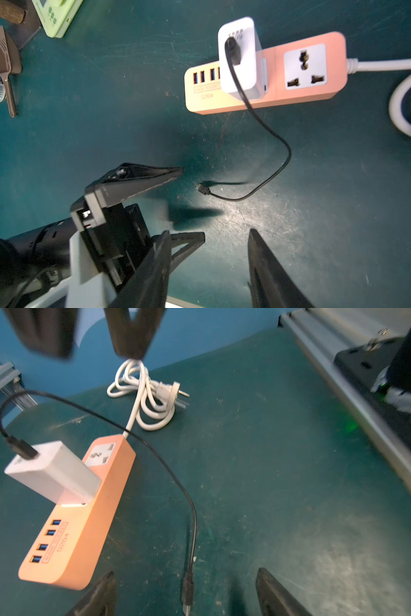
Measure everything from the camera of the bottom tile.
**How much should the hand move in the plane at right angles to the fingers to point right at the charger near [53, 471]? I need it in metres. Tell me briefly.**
Translate 0.100m to the left and 0.031m up.

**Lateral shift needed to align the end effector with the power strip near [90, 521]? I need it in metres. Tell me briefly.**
Best guess: 0.083m to the left.

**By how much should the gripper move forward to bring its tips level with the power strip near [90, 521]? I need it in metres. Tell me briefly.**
About 0.055m.

